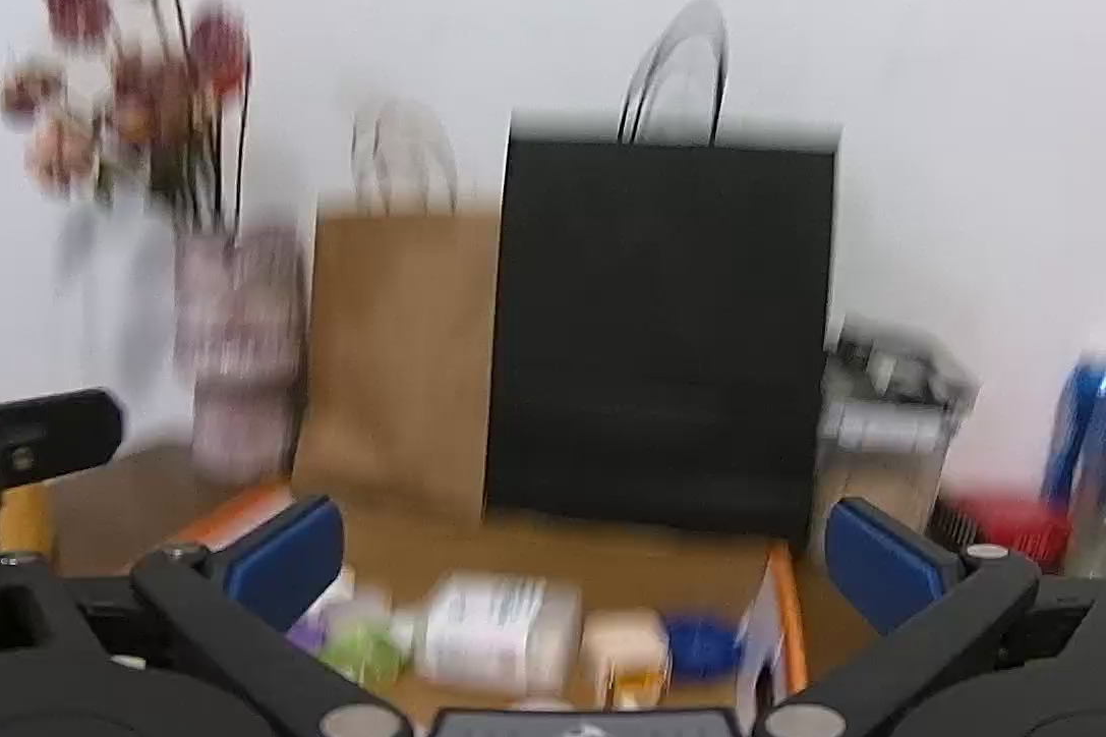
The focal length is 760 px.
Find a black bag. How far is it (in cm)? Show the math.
Location: (662, 334)
Edges: (648, 527), (672, 140)
Apparent size = sqrt((672 - 648)^2 + (527 - 140)^2) = 388 px
True size ≈ 29.6 cm
Depth = focal length * true size / apparent size = 760 * 29.6 / 388 = 58.0 cm
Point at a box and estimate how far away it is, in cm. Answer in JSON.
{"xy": [774, 583], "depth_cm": 40.3}
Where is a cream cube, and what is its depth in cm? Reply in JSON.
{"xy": [627, 649], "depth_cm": 38.2}
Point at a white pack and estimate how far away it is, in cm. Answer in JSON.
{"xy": [500, 629], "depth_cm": 38.1}
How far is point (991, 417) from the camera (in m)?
0.622
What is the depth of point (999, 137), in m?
0.588
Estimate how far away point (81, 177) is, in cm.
58.1
